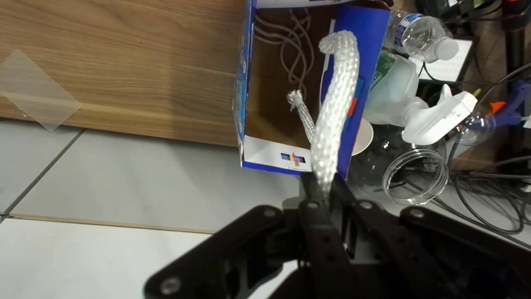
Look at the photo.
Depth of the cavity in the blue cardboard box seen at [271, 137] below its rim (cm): 22.9 centimetres
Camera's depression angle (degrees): 60°
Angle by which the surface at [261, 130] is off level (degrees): 89°
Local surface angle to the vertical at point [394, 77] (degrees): 38°
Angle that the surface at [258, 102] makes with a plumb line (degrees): 87°
